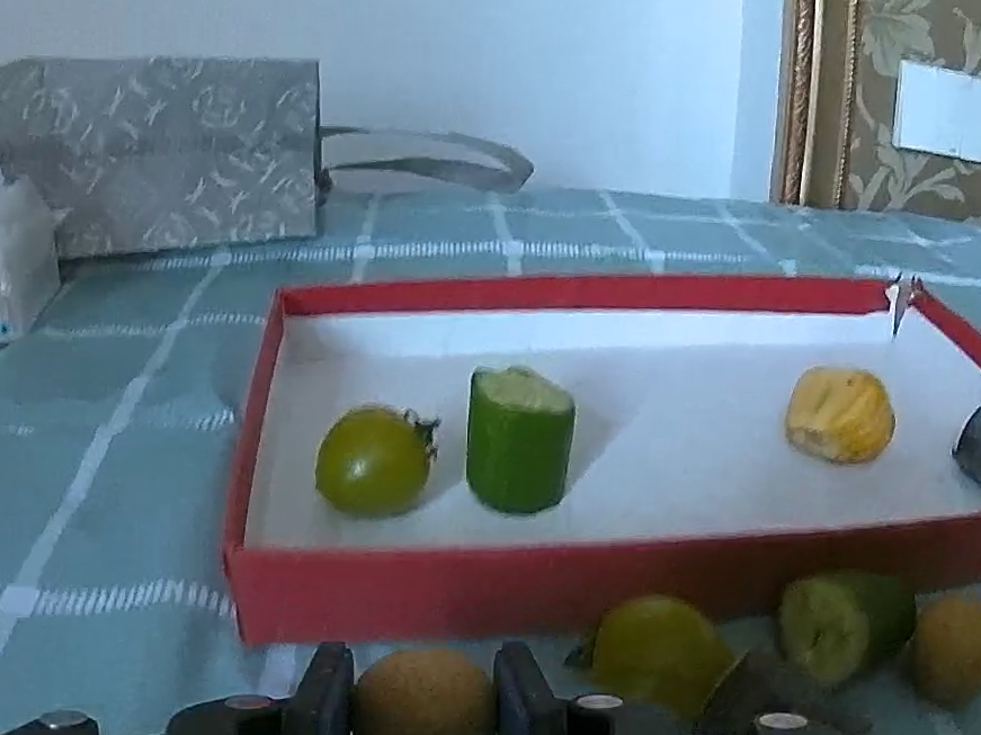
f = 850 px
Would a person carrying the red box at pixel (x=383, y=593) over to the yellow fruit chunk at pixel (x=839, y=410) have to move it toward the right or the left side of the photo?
right
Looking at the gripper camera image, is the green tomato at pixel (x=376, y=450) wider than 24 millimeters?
yes
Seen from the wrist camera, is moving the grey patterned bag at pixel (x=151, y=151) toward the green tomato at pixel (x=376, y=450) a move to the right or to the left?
right
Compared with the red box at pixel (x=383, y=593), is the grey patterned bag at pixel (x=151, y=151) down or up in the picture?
up
